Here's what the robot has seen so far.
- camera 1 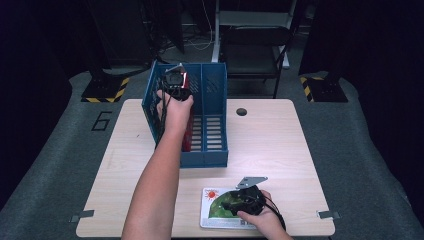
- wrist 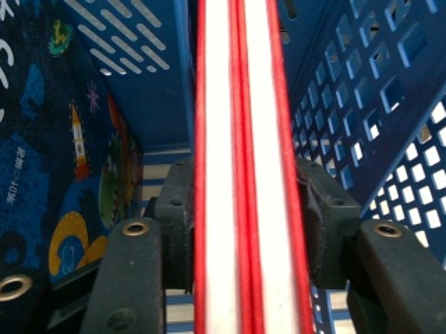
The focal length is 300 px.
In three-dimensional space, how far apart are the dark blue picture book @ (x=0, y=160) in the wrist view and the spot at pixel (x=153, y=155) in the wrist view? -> 23.1 cm
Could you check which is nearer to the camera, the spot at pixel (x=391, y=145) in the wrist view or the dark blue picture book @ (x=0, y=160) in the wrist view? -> The dark blue picture book @ (x=0, y=160) in the wrist view
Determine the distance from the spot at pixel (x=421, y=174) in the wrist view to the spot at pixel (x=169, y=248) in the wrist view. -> 22.3 cm
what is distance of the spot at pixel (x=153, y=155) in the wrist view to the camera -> 33.3 cm
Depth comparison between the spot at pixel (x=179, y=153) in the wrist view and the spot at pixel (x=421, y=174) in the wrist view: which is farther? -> The spot at pixel (x=179, y=153) in the wrist view
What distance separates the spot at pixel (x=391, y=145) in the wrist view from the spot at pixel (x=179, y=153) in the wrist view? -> 24.1 cm
